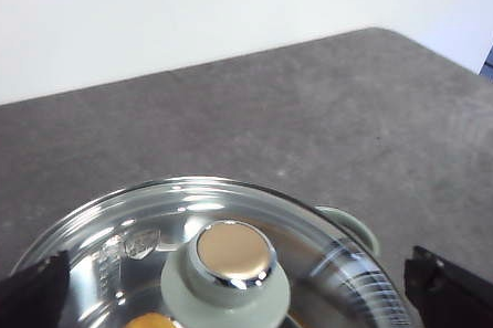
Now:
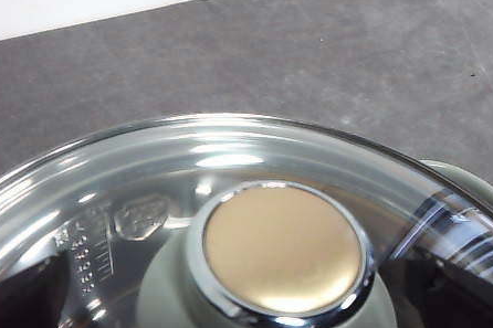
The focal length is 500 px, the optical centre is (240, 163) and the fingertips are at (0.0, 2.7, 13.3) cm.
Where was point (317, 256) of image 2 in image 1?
[249, 256]
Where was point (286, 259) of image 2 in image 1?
[235, 257]
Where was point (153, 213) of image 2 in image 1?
[149, 241]
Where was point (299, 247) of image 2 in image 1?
[241, 252]
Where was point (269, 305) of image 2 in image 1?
[227, 276]
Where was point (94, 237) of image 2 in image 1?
[112, 256]
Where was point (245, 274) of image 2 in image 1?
[217, 264]
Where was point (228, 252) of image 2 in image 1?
[208, 254]
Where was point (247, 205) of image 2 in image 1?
[217, 233]
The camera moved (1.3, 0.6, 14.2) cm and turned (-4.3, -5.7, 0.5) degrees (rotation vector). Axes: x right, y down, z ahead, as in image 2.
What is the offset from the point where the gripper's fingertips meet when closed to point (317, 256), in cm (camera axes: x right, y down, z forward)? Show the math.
In image 1: (249, 256)
Lens distortion: small
Corrected for the turn = (249, 256) rotated by (4.3, 5.7, -0.5) degrees = (299, 218)
Shift in y = 218 − 256 = -38 px
Pixels from centre = 218 − 163 = 55 px
Depth = (focal length × move down − pixels from centre × move ahead) / shift = (500 × 0.6 − 55 × 14.2) / (-38) = (300 − 781) / (-38) = -481 / (-38) = 12.7 cm
Right of the camera = (x − centre x) × depth / focal length = (317 − 240) × 12.7 / 500 = 2.0 cm
Down from the camera = (y − centre y) × depth / focal length = (256 − 163) × 12.7 / 500 = 2.4 cm
Offset = (right, down, depth) − fingertips = (2.0, 2.4, 12.7) − (0.0, 2.7, 13.3) = (2.0, -0.3, -0.6) cm
Between the fingers? yes
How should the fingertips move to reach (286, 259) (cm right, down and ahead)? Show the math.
In image 1: (235, 257)
Lens distortion: small
Corrected for the turn = (235, 257) rotated by (4.3, 5.7, -0.5) degrees = (285, 219)
Shift in y = 219 − 259 = -40 px
Pixels from centre = 219 − 163 = 56 px
Depth = (focal length × move down − pixels from centre × move ahead) / shift = (500 × 0.6 − 56 × 14.2) / (-40) = (300 − 795.2) / (-40) = -495.2 / (-40) = 12.4 cm
Right of the camera = (x − centre x) × depth / focal length = (286 − 240) × 12.4 / 500 = 1.1 cm
Down from the camera = (y − centre y) × depth / focal length = (259 − 163) × 12.4 / 500 = 2.4 cm
Offset = (right, down, depth) − fingertips = (1.1, 2.4, 12.4) − (0.0, 2.7, 13.3) = (1.1, -0.3, -0.9) cm
Between the fingers? yes
